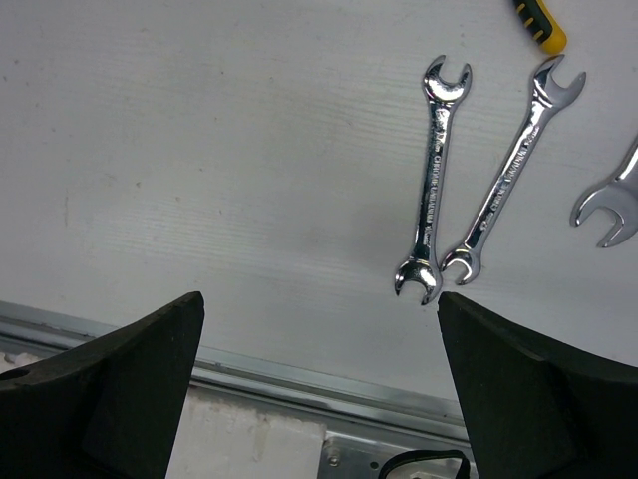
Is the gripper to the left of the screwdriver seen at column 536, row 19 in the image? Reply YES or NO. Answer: YES
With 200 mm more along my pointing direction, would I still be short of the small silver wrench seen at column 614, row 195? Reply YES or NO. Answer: NO
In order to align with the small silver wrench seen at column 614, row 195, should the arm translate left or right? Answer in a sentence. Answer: The side of the gripper that the small silver wrench seen at column 614, row 195 is on is the right.
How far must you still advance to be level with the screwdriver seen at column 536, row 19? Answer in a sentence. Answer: Only counting the approach direction, the screwdriver seen at column 536, row 19 is forward of the fingertip plane by 6.2 in.
